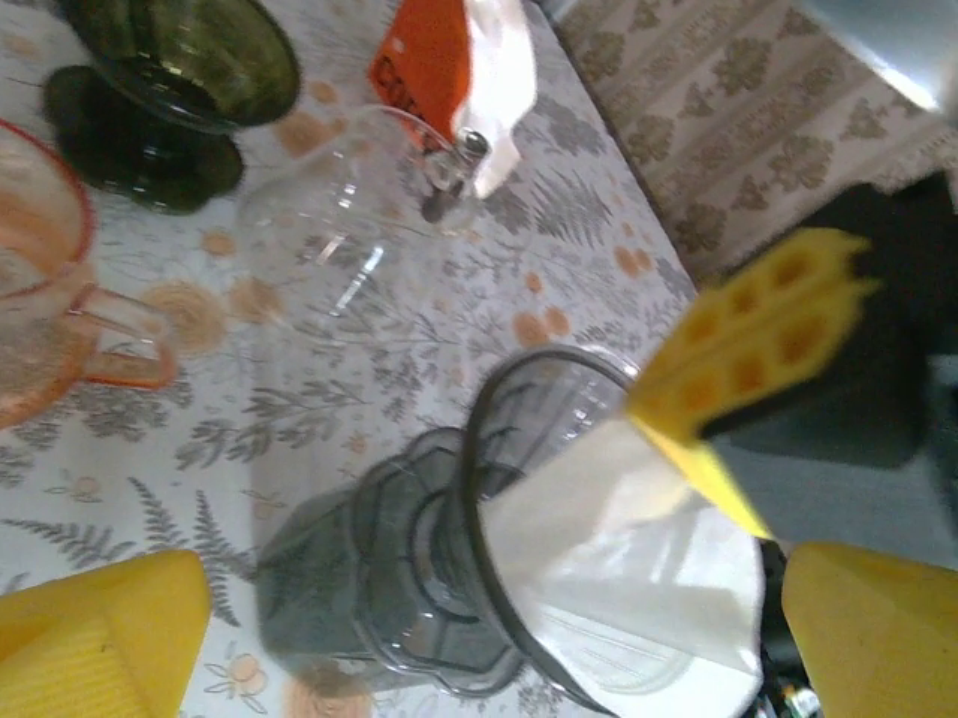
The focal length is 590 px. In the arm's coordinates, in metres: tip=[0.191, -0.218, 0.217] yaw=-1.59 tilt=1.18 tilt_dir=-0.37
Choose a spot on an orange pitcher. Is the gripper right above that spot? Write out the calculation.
Orange pitcher: pixel (54, 307)
Going straight down, the gripper lands at: (162, 680)
Error right in the image ≈ -0.080 m
Error up in the image ≈ 0.096 m
Image right, in the arm's axes = (cos(yaw), sin(yaw)) = (cos(-1.59), sin(-1.59)) = (-0.019, -1.000)
Image up, in the arm's axes = (-sin(yaw), cos(yaw)) = (1.000, -0.019)
Move = error right × image right + error up × image up = -0.080 × (-0.019, -1.000) + 0.096 × (1.000, -0.019) = (0.098, 0.078) m
Target = tip + move = (0.191, -0.218) + (0.098, 0.078) = (0.289, -0.140) m
Length of the move = √(0.098² + 0.078²) = 0.125 m
Lined up (within 0.02 m)? 0.125 ≥ 0.02, so no
